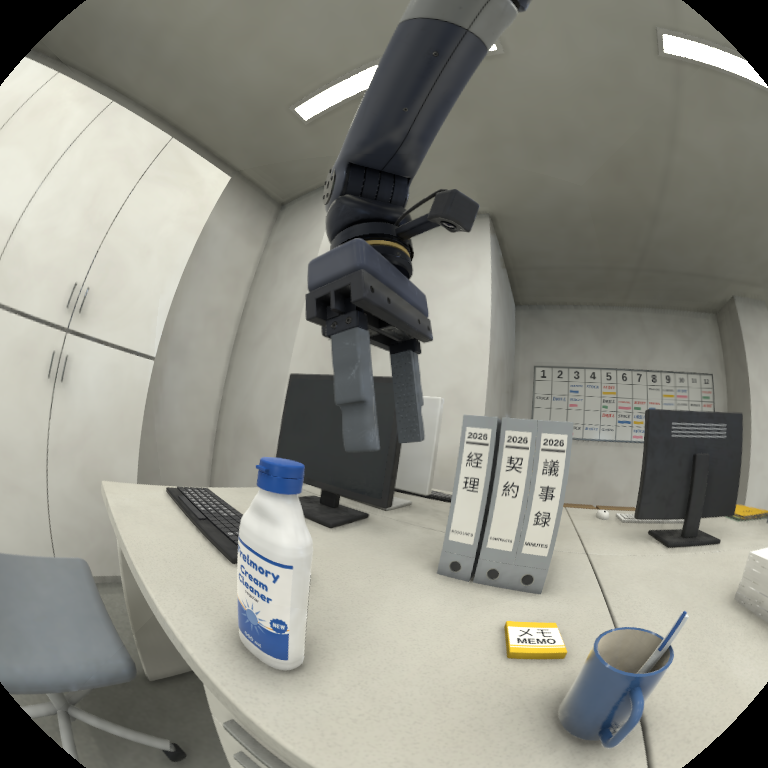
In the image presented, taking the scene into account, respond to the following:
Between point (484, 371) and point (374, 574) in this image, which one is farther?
point (484, 371)

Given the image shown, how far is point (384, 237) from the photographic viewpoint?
0.199 meters

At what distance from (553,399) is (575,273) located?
1335 millimetres

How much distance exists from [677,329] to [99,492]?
4.882 metres

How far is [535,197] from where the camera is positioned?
1583 mm

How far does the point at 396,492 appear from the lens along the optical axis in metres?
1.247

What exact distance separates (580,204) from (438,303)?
52.83 inches

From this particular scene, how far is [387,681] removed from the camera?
18.1cm

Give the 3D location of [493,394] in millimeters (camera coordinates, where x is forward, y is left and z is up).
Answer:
(1868, -733, -70)

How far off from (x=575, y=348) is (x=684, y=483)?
2.677 m

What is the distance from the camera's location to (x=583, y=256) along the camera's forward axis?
6.614ft

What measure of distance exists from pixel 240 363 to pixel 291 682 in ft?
6.092

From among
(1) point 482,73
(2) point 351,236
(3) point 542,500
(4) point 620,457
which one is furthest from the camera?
(4) point 620,457

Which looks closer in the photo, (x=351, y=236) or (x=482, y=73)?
(x=351, y=236)

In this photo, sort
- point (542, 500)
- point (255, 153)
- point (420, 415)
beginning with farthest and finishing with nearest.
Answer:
1. point (255, 153)
2. point (542, 500)
3. point (420, 415)

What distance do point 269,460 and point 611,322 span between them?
3649mm

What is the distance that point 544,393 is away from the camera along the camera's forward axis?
9.326ft

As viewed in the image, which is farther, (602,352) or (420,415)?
(602,352)

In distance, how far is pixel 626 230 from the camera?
1513 mm

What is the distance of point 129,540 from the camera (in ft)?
0.960

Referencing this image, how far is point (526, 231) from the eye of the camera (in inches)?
77.25

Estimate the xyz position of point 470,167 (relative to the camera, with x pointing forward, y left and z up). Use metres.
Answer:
(1.487, -0.563, 1.409)

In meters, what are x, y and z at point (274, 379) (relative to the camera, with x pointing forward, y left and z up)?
(1.531, 0.600, 0.025)
